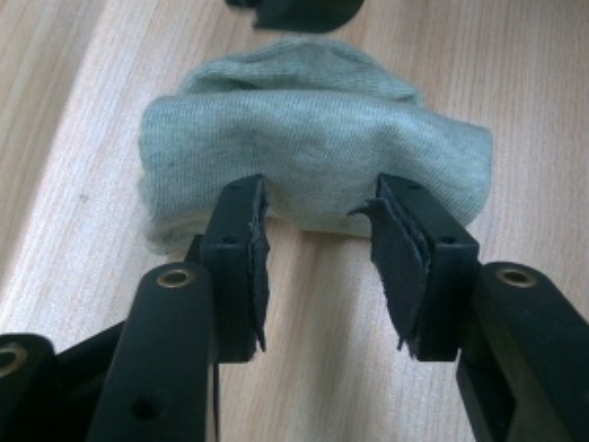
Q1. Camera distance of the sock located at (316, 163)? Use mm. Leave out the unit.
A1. 88

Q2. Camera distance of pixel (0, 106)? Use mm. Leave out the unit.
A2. 138

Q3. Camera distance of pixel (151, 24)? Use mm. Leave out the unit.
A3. 147

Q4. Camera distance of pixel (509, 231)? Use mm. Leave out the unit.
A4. 133

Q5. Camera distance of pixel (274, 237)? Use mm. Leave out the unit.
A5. 130

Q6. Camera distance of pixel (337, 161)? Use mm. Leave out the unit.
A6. 86

